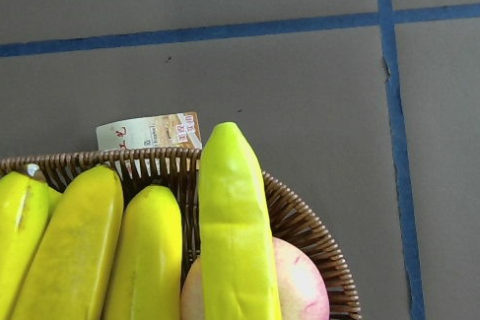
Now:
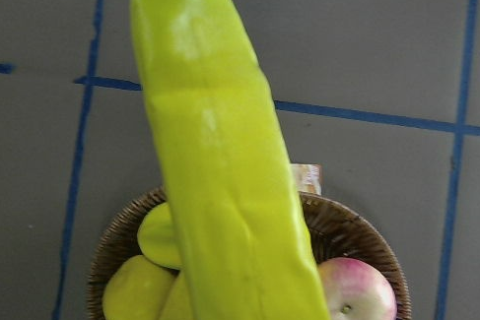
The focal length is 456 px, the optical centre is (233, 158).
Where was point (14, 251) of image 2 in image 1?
out of view
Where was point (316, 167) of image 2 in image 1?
[191, 116]
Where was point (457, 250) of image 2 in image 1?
[422, 193]
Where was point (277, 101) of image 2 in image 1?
[119, 35]
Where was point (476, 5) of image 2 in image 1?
out of view
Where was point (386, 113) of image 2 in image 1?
[276, 18]
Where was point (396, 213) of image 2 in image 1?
[320, 156]
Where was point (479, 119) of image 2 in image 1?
out of view
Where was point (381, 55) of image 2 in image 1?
out of view
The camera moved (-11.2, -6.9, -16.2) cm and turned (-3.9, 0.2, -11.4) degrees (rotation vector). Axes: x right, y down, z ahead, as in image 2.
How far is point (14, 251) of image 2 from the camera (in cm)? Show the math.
Match in image 1: out of view, so can't triangulate
Estimated depth ≈ 50.2 cm
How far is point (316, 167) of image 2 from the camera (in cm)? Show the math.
Match in image 1: (191, 116)
Lens distortion: small
Without the rotation = (191, 116) rotated by (3.9, -0.2, 11.4) degrees = (201, 77)
Parallax in x = 201 - 316 = -115 px
Pixels from centre = 201 - 233 = -32 px
Depth = (focal length × move right - pixels from centre × move ahead) / parallax = (456 × (-11.2) - (-32) × (-16.2)) / (-115) = (-5107.2 - 518.4) / (-115) = -5625.6 / (-115) = 48.9 cm
